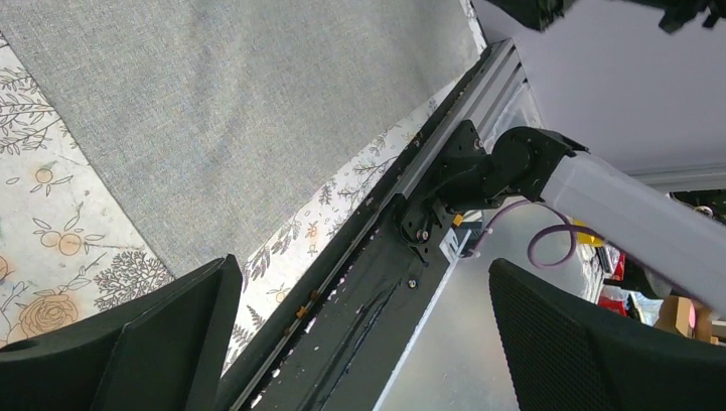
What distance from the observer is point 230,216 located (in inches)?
12.94

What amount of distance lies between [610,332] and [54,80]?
0.303 m

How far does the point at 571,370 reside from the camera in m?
0.087

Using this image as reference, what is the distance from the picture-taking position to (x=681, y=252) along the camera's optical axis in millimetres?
344

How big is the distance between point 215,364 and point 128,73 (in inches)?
9.22

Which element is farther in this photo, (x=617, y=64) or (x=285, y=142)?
(x=617, y=64)

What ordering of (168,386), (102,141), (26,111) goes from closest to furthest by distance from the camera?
(168,386) < (26,111) < (102,141)

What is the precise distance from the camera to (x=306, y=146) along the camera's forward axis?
1.263 feet

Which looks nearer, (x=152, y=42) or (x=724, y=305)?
(x=152, y=42)

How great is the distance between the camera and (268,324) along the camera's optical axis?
0.350 m

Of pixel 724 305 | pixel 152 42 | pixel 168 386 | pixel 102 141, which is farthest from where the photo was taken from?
pixel 724 305

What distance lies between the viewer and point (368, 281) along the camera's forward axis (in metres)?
0.428

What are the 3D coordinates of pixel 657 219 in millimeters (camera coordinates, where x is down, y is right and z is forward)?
(11, 246, 356)

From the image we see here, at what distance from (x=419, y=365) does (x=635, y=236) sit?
0.830 ft

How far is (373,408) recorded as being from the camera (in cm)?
42.1

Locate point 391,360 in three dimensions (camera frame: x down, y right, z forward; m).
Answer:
(0.159, 0.029, 0.443)

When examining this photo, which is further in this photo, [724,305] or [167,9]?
[724,305]

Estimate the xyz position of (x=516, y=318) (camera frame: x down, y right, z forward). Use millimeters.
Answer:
(32, 43, 120)

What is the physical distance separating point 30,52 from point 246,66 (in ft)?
0.461

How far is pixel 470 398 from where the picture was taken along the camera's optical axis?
544mm

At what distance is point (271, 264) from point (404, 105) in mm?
240

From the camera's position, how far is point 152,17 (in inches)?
11.68

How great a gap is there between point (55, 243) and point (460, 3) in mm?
542
